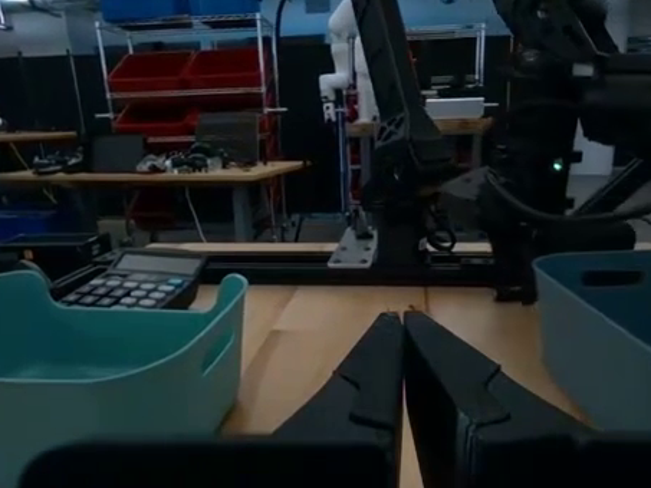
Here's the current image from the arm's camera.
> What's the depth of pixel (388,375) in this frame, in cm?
7.2cm
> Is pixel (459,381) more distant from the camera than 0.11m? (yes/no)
no
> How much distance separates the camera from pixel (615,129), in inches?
13.4in
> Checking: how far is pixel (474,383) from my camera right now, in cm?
6.8cm
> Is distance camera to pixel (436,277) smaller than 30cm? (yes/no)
no
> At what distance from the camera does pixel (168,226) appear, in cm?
339.9cm
